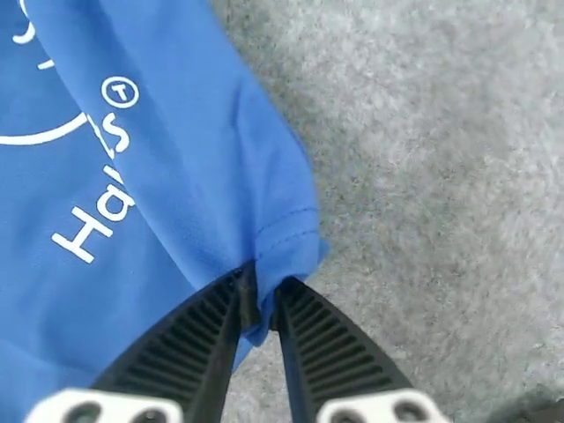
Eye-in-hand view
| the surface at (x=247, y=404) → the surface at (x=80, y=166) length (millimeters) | 134 |
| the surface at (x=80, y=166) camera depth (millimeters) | 162 |
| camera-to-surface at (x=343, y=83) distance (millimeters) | 197 |
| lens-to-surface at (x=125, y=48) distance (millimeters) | 155 |
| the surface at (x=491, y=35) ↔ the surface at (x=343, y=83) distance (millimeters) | 88 |
